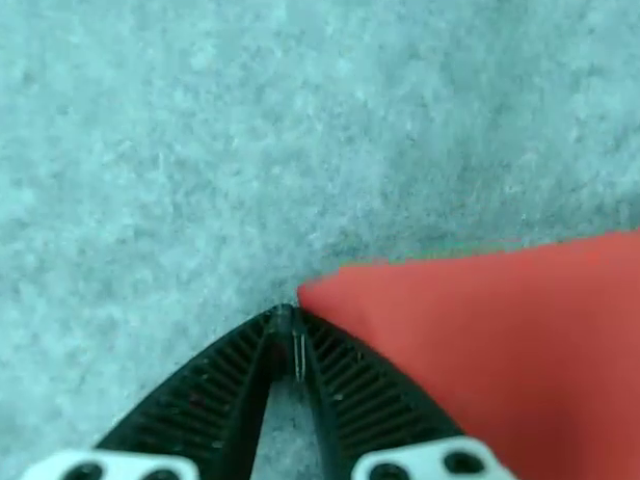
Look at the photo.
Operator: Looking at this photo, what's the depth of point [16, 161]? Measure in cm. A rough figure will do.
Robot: Roughly 11 cm from the viewpoint.
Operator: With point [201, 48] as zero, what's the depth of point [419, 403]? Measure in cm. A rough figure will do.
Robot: -3 cm, approximately.
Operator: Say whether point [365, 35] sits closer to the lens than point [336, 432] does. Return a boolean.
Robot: False
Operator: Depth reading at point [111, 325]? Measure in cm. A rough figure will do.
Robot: 12 cm or so.
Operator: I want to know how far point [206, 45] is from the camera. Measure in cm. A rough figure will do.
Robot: Somewhere near 12 cm.
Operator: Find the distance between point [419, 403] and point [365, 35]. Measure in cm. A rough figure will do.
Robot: 9 cm or so.
